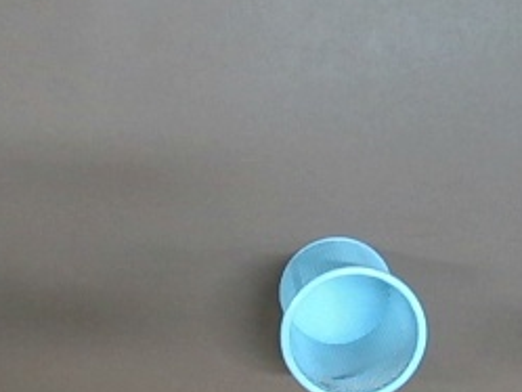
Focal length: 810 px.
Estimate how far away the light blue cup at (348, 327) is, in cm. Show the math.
True size ≈ 11.6 cm
Endpoints: (287, 266), (403, 382)
Size in the image = √((403 − 287)² + (382 − 266)²) = 164 px
Distance from the camera = focal length × true size / size in the image = 810 × 11.6 / 164 = 57.3 cm
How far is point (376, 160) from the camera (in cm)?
57.2
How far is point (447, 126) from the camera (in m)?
0.564
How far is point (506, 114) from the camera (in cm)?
56.0
